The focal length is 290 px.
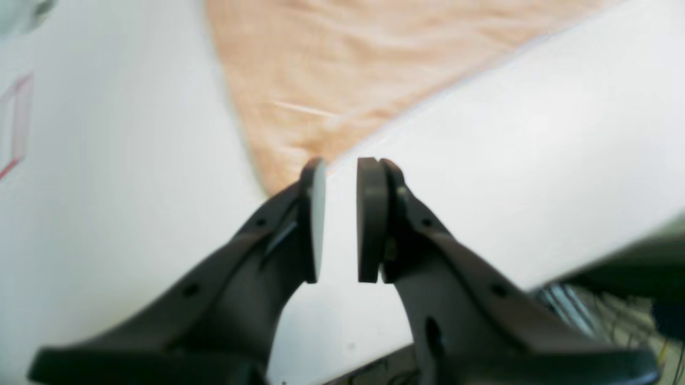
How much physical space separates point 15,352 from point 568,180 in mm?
521

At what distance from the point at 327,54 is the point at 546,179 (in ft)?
0.628

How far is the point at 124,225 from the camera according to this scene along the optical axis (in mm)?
280

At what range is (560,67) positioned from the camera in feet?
0.624

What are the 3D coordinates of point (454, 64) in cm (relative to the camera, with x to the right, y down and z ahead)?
(7.8, -9.6, 21.2)

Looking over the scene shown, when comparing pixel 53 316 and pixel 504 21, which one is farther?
pixel 53 316

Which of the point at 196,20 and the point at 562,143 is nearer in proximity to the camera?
the point at 562,143

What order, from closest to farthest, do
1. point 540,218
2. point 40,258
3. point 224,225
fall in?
1. point 540,218
2. point 224,225
3. point 40,258

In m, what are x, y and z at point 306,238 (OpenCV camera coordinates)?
(-0.013, 0.013, 0.091)

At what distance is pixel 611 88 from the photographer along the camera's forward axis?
179mm

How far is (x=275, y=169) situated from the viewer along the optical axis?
0.233 m

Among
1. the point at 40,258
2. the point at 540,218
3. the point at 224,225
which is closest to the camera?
the point at 540,218

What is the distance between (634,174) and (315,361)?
228 mm

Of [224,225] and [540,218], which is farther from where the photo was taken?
[224,225]

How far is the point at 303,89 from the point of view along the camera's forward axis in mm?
246

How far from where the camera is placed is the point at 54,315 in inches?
11.17

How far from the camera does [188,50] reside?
11.98 inches

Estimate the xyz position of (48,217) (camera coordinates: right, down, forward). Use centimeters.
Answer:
(-33.3, 2.4, 31.8)

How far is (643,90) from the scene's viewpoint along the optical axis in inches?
6.86

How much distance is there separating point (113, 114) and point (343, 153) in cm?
28.5

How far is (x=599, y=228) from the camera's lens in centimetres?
16.7

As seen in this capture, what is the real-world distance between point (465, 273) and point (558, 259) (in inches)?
5.69

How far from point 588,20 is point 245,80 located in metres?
0.267
